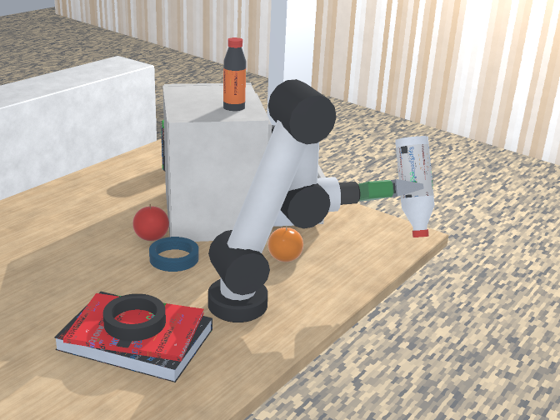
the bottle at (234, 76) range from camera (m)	1.48
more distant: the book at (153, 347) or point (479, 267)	point (479, 267)
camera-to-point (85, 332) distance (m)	1.21
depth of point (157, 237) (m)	1.54
